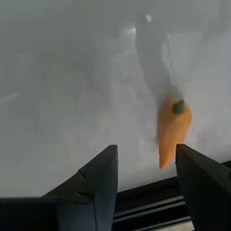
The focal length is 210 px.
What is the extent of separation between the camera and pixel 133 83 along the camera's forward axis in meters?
0.113

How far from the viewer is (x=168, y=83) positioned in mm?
115

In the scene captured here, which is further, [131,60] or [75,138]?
[75,138]

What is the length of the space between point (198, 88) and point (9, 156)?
0.135 m

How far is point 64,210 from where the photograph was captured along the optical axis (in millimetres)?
36

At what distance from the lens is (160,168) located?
6.93 inches

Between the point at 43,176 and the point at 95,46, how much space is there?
12.1 centimetres

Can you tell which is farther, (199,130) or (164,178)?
(164,178)

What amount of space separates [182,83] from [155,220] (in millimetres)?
149

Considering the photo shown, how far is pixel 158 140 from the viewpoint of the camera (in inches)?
5.89

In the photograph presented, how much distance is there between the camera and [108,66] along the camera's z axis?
0.105 meters

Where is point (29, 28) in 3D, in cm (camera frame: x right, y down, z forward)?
(-3.6, -3.7, 8.9)

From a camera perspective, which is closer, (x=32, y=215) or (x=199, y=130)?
(x=32, y=215)

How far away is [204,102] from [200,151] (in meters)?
0.056

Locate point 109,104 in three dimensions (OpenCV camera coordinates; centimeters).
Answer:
(-0.3, -0.6, 12.3)

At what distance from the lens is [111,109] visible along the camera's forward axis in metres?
0.126

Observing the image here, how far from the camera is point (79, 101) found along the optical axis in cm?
11.9
